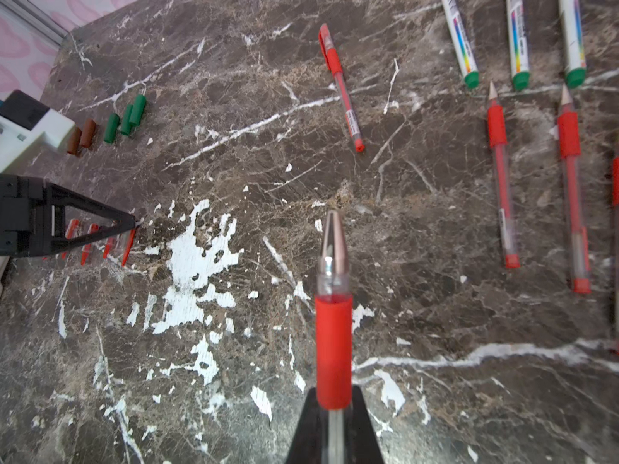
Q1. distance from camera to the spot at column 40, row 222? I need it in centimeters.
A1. 26.4 centimeters

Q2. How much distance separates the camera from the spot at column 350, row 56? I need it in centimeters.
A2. 26.3 centimeters

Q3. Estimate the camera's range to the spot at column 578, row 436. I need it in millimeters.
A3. 134 millimeters

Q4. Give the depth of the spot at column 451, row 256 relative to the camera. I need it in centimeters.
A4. 18.2 centimeters

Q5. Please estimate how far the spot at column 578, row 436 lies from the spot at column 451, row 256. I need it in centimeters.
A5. 11.4 centimeters

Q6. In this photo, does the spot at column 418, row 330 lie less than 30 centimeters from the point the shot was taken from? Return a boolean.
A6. true

